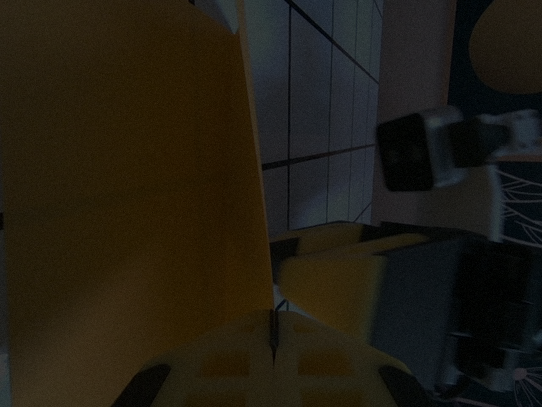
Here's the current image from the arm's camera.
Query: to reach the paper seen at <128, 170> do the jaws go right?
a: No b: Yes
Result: a
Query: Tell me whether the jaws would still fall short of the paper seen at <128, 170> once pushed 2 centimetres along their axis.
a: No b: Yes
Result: b
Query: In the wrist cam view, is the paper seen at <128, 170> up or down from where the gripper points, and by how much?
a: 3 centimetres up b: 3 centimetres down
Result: a
